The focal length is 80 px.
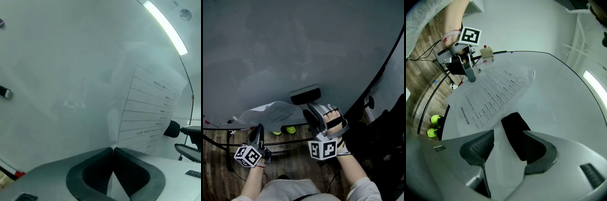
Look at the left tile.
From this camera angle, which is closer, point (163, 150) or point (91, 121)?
point (91, 121)

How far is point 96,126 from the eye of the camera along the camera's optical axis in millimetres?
146

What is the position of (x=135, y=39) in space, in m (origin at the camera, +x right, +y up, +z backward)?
(0.101, 0.191, -0.208)

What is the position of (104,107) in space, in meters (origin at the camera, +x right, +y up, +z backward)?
(0.008, -0.013, -0.154)

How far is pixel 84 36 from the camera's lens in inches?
6.14

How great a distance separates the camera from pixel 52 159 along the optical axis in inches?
4.47

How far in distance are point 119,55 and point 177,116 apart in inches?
14.68

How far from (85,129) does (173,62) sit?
522 millimetres

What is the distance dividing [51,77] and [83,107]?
0.244 feet

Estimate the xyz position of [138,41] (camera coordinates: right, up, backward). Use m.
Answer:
(0.110, 0.186, -0.210)

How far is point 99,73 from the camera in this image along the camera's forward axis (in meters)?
0.157

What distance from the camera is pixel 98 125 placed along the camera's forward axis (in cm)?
14.7

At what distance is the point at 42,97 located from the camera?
0.400 feet

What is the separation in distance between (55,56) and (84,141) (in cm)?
16.1

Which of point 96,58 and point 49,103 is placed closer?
point 49,103

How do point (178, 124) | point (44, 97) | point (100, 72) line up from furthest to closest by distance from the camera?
point (178, 124) → point (100, 72) → point (44, 97)

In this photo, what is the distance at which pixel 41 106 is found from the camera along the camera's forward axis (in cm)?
12.0

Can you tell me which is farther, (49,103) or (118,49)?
(118,49)

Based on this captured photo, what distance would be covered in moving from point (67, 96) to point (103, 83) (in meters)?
0.071

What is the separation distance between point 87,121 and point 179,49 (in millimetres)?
790

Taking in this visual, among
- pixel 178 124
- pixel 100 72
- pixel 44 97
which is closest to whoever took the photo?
pixel 44 97

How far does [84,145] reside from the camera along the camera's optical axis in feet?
0.442

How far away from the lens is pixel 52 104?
0.126m
